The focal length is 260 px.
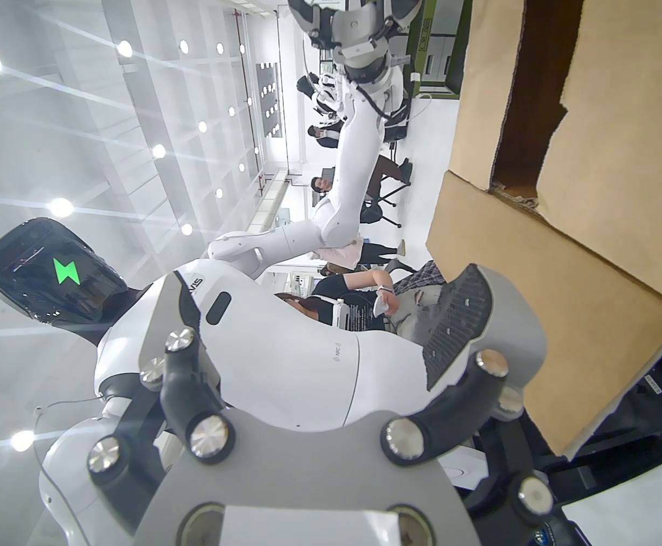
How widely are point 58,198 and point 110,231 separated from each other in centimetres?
73.2

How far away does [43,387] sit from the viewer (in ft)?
7.652

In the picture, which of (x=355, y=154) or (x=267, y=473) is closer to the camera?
(x=267, y=473)

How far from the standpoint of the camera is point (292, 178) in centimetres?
668.1

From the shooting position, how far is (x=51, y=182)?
2.537 meters

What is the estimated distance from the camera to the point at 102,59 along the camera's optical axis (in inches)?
108.71

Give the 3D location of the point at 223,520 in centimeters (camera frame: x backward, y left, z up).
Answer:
(-4.5, 1.9, -4.5)

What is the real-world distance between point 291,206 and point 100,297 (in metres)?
6.562

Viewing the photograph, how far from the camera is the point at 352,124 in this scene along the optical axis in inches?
17.33

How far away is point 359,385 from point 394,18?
50.8 cm

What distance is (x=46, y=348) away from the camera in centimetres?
235.9

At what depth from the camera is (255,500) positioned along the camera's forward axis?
0.158 ft

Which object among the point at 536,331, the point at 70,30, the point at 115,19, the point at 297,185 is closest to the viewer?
the point at 536,331

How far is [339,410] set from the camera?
1.416 ft

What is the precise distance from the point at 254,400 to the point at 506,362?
0.418 metres

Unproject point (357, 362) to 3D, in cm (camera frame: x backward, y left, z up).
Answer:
(-46.7, -4.5, -16.0)

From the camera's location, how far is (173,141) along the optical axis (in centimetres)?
405.6

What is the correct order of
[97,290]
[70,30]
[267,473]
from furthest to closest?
[70,30] → [97,290] → [267,473]

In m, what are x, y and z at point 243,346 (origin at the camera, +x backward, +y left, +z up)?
(-0.418, 0.143, -0.120)

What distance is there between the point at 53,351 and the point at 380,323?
3403 mm

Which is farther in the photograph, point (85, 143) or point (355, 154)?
point (85, 143)

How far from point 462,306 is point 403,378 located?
0.422 m
